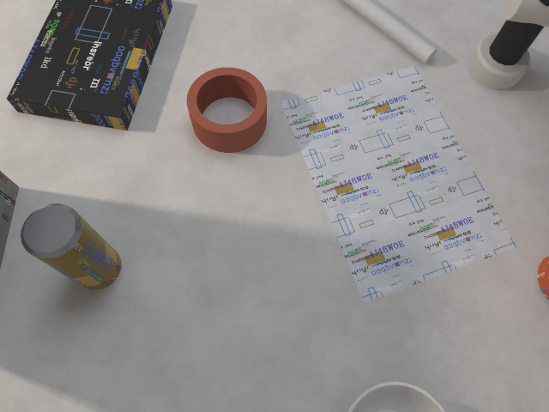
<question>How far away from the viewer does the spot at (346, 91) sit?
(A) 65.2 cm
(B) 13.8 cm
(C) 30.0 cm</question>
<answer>(A) 65.2 cm</answer>
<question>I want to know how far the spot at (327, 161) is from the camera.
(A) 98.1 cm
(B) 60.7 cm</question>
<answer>(B) 60.7 cm</answer>
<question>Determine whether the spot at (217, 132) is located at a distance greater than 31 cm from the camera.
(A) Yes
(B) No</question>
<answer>(A) Yes</answer>
